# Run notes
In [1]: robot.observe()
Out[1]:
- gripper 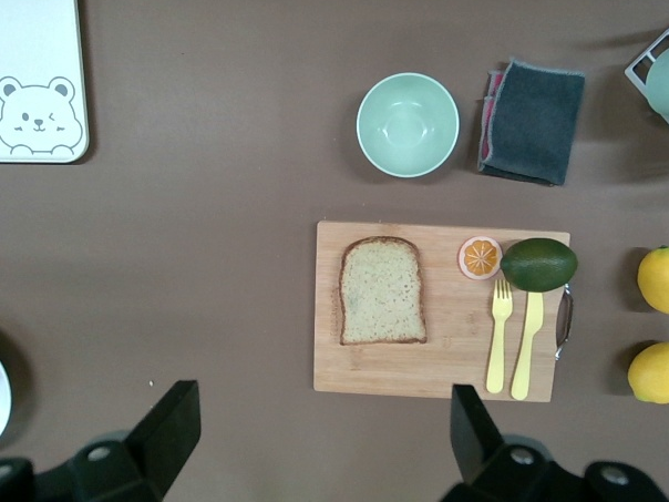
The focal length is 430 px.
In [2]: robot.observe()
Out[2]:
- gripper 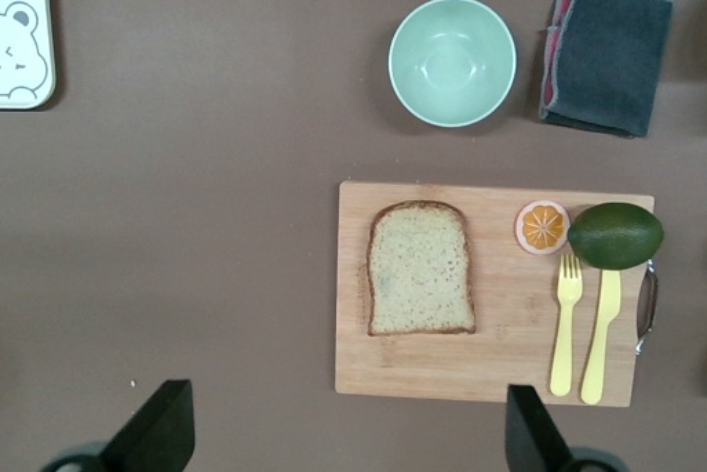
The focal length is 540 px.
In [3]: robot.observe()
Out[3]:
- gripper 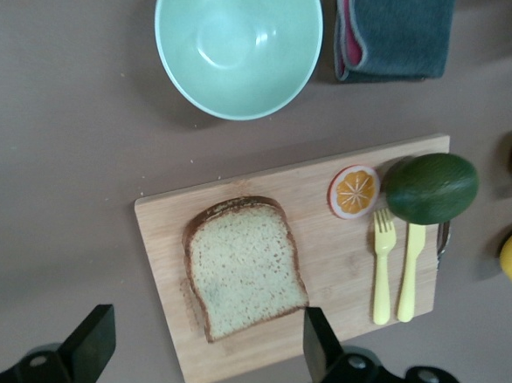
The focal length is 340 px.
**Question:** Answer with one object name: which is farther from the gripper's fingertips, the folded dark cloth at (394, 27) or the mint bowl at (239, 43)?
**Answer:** the folded dark cloth

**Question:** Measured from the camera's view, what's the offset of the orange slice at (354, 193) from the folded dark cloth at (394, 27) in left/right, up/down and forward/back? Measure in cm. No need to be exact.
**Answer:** 2 centimetres to the left, then 15 centimetres down, then 5 centimetres forward

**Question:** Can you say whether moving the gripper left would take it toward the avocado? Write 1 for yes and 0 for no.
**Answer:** 0

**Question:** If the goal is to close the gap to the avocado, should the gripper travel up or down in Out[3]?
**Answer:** up

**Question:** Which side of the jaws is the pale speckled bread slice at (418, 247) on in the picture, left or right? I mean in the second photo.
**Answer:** right

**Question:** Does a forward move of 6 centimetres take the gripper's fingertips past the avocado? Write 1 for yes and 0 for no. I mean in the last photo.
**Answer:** 0

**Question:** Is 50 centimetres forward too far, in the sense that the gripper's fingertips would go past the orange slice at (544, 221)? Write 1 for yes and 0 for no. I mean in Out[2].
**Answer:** 1

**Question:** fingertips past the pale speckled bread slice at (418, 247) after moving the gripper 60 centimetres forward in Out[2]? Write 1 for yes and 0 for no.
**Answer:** 1

